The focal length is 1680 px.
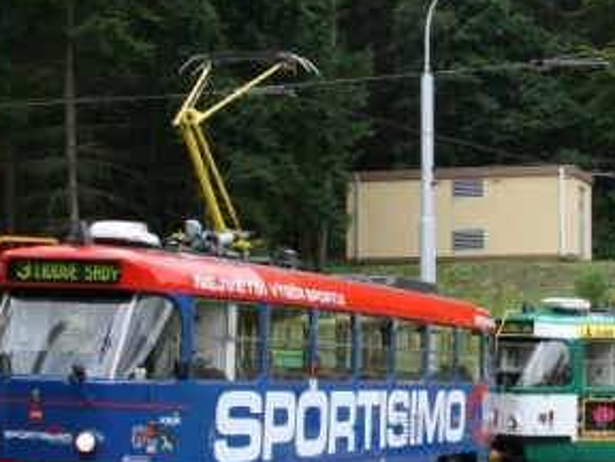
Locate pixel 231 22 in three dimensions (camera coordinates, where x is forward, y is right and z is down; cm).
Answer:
(4643, -206, -569)

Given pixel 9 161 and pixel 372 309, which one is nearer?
pixel 372 309

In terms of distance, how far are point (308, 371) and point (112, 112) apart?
30043mm

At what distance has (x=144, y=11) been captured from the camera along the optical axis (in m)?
45.1

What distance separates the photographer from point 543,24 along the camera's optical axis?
6959cm

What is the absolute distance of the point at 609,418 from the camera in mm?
27648

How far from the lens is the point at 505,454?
91.2 ft

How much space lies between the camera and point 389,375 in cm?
2138

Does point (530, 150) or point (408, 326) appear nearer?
point (408, 326)

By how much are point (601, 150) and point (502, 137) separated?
21.5ft

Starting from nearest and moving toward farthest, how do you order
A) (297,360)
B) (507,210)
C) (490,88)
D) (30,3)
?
(297,360) → (30,3) → (507,210) → (490,88)

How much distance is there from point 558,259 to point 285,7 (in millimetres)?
11907

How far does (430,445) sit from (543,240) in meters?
29.2

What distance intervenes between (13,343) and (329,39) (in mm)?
34613

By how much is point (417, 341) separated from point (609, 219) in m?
46.2

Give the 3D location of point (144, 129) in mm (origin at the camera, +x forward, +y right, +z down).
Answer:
(49572, -4737, -2950)

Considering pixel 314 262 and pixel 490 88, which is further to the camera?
pixel 490 88

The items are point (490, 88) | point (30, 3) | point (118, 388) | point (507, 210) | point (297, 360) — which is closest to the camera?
point (118, 388)

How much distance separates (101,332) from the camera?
53.0 ft

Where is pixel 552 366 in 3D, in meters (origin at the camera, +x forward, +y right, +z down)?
(27.21, 3.98, 2.21)

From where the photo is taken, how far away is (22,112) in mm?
42511

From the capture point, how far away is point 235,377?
1760 centimetres

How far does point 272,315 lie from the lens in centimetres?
1829
